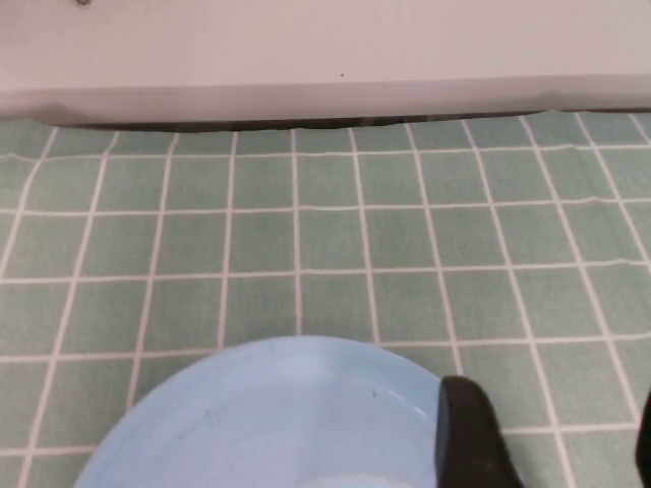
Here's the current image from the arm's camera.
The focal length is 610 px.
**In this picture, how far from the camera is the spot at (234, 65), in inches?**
16.8

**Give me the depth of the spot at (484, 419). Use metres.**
0.094

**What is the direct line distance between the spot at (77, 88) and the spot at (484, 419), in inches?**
16.4

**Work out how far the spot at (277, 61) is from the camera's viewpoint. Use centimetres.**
42.7

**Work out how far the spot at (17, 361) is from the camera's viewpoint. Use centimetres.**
28.9

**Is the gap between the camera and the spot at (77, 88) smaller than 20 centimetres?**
Nope.

